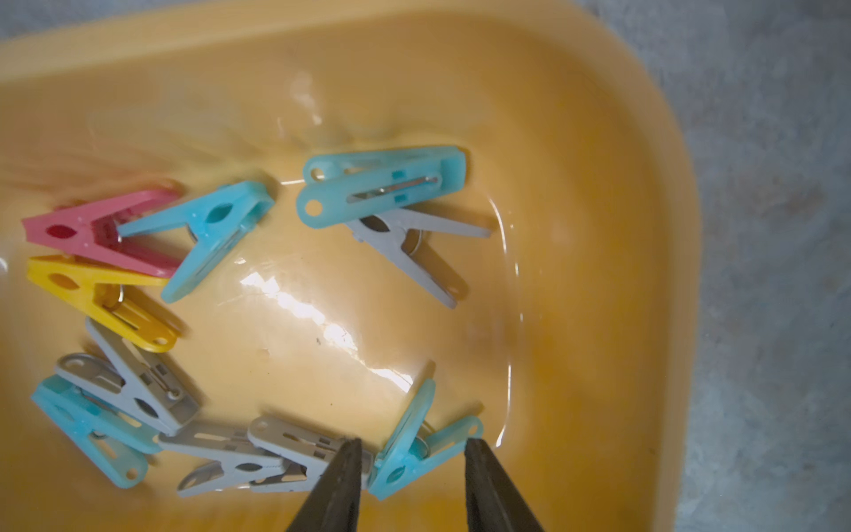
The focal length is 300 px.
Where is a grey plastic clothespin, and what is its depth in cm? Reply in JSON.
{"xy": [143, 390], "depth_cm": 12.3}
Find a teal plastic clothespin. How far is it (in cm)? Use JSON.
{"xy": [90, 424], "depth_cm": 12.9}
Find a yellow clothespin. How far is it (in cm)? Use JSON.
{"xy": [87, 285], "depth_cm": 11.3}
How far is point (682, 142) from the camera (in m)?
0.111
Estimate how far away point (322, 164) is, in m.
0.106
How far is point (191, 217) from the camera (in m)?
0.105
